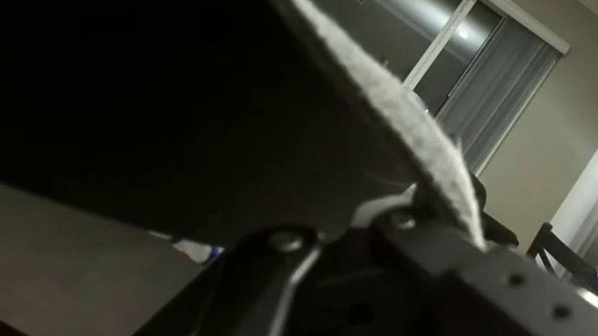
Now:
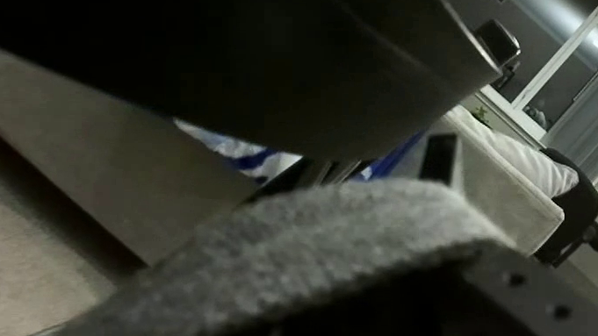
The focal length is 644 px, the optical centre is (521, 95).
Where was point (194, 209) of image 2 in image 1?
[71, 266]
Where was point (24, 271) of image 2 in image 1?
out of view
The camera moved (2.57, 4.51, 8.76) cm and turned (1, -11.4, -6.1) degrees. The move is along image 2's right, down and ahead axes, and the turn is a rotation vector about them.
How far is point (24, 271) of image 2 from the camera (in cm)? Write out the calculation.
In image 1: out of view, so can't triangulate
Depth ~ 125.3 cm
